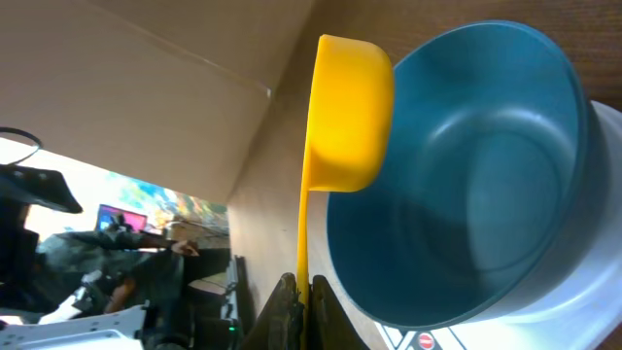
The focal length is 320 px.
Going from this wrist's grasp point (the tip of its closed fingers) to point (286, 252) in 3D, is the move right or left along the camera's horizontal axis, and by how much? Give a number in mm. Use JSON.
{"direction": "left", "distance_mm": 37}

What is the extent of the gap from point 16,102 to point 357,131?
3.357 feet

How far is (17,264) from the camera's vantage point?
30.6 centimetres

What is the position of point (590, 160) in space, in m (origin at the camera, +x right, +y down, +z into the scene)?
(0.098, -0.005, 0.109)

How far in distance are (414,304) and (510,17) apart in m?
0.26

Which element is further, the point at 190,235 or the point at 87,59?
the point at 190,235

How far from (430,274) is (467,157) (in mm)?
86

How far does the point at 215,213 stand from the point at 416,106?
280.9 centimetres

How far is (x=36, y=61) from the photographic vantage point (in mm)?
766

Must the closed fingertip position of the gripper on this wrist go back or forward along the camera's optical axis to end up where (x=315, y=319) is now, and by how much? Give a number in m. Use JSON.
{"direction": "back", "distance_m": 0.027}

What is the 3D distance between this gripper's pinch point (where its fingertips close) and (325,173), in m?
0.05

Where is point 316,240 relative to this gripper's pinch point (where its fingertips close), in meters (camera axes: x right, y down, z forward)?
(0.012, 0.059, 0.354)

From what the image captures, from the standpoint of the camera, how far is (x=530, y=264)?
0.11 m

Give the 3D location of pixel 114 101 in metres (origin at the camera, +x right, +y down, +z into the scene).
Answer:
(-0.525, -0.198, 0.847)

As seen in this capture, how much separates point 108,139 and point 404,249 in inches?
36.21

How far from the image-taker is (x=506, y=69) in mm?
173

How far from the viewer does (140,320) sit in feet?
1.53

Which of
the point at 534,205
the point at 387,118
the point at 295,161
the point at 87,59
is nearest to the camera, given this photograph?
the point at 387,118

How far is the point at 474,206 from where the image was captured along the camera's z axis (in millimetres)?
206

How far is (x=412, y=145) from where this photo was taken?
25.6 centimetres

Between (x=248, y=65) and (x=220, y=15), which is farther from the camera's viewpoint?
(x=248, y=65)

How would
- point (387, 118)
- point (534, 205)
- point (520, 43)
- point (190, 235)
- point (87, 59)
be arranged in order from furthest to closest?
1. point (190, 235)
2. point (87, 59)
3. point (534, 205)
4. point (520, 43)
5. point (387, 118)

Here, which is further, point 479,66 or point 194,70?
point 194,70

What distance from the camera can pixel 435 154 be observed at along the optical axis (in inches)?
9.72

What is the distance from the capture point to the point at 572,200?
4.08 inches

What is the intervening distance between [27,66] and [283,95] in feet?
2.06

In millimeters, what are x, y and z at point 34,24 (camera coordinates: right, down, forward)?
(-644, -353, 737)
